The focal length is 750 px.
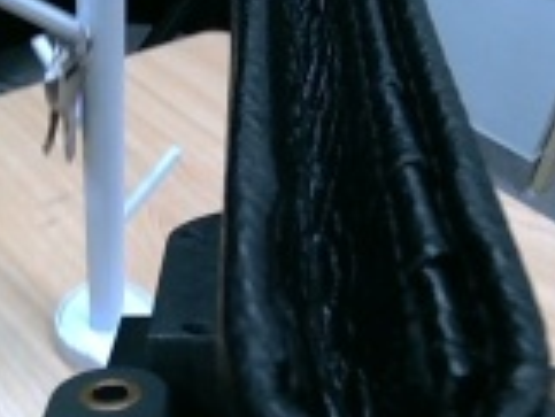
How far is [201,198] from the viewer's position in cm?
54.0

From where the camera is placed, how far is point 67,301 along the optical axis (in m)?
0.428

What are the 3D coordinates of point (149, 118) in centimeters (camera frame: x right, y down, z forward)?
(-10.5, -7.3, 61.4)

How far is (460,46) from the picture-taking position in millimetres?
1639

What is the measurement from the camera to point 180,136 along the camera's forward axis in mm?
601

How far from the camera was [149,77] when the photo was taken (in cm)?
66.8

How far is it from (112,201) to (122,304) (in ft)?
0.257

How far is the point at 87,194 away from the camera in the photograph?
35.9cm

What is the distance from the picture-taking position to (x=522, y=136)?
162.1cm

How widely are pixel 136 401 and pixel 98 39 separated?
259 mm

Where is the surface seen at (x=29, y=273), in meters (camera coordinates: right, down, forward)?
(-0.155, 0.041, 0.459)

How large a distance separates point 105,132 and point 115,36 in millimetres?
46

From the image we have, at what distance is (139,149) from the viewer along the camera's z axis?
580 mm
